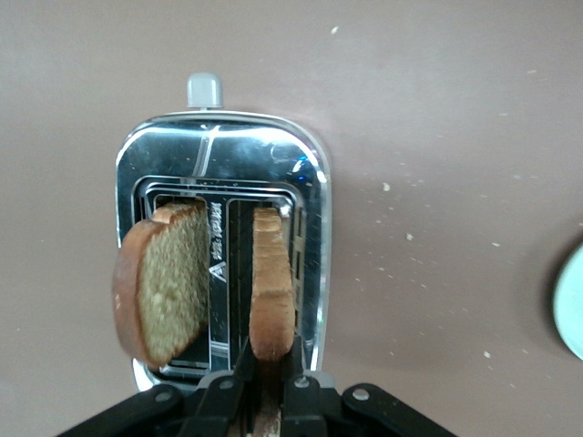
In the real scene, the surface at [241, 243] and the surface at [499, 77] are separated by 32.8 centimeters, point to point.
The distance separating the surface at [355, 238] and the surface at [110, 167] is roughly 31.4 centimeters.
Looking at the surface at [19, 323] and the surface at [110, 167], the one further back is the surface at [19, 323].
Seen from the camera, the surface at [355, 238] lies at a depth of 42.7 centimeters.
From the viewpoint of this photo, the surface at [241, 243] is 25.0 centimeters away.
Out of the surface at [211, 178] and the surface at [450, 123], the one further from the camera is the surface at [450, 123].
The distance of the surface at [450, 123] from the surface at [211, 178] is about 28.3 centimeters.
